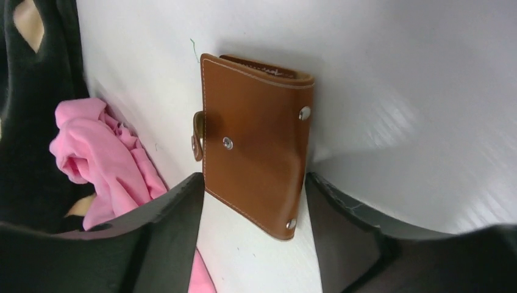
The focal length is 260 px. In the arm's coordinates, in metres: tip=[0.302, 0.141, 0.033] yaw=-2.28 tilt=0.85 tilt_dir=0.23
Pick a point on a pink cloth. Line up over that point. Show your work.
Pink cloth: pixel (96, 149)
Where the gripper would land: (267, 169)
Gap right in the image ≈ -0.209 m
Gap up in the image ≈ -0.040 m (measured in the arm's xy plane; from this camera angle, the point appears above the landing spot)
Image right, in the arm's axes = (cos(yaw), sin(yaw)) = (cos(-2.28), sin(-2.28)) = (-0.651, -0.759)
Image up, in the arm's axes = (-sin(yaw), cos(yaw)) = (0.759, -0.651)
Move = gap right × image right + gap up × image up = -0.209 × (-0.651, -0.759) + (-0.040) × (0.759, -0.651) = (0.106, 0.185) m
Goal = tip + move = (0.302, 0.141) + (0.106, 0.185) = (0.408, 0.326) m
Distance to move = √(0.106² + 0.185²) = 0.213 m
Lined up already (within 0.02 m)? 0.213 ≥ 0.02, so no
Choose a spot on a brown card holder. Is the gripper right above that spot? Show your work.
Brown card holder: pixel (252, 123)
Where the gripper would land: (267, 169)
Gap right in the image ≈ -0.010 m
Gap up in the image ≈ 0.027 m
Image right, in the arm's axes = (cos(yaw), sin(yaw)) = (cos(-2.28), sin(-2.28)) = (-0.651, -0.759)
Image up, in the arm's axes = (-sin(yaw), cos(yaw)) = (0.759, -0.651)
Move = gap right × image right + gap up × image up = -0.010 × (-0.651, -0.759) + 0.027 × (0.759, -0.651) = (0.027, -0.010) m
Goal = tip + move = (0.302, 0.141) + (0.027, -0.010) = (0.329, 0.131) m
Distance to move = √(0.027² + (-0.010)²) = 0.029 m
Lined up (within 0.02 m)? 0.029 ≥ 0.02, so no
